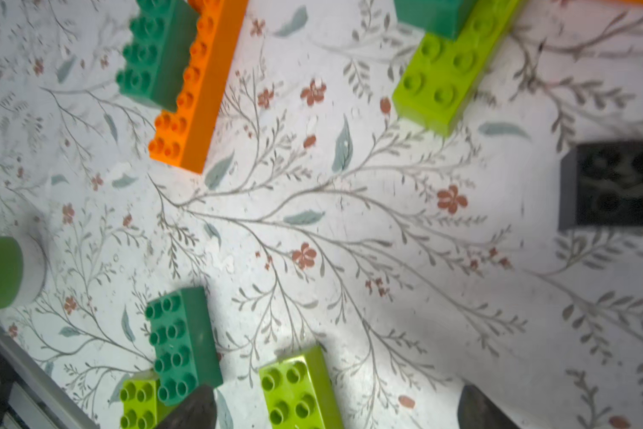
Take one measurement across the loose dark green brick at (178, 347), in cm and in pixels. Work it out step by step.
Actual size: about 3.8 cm
Endpoints: (155, 352), (214, 340)
Apparent size = sqrt((214 - 155)^2 + (352 - 340)^2) = 60 px
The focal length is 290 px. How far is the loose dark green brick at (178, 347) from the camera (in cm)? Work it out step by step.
Depth = focal length * actual size / apparent size = 290 * 3.8 / 60 = 18.4 cm
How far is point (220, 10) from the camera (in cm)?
18.8
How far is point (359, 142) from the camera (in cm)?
16.9
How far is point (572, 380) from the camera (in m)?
0.127
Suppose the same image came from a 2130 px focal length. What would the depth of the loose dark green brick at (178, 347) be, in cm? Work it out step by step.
Depth = focal length * actual size / apparent size = 2130 * 3.8 / 60 = 134.9 cm
